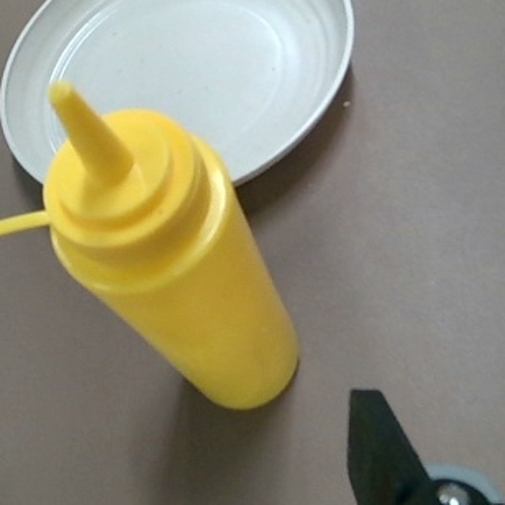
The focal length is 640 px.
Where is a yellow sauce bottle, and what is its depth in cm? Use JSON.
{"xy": [150, 230], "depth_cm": 14.2}
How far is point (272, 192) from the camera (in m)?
0.31
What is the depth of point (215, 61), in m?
0.36
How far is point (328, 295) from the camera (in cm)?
27.6
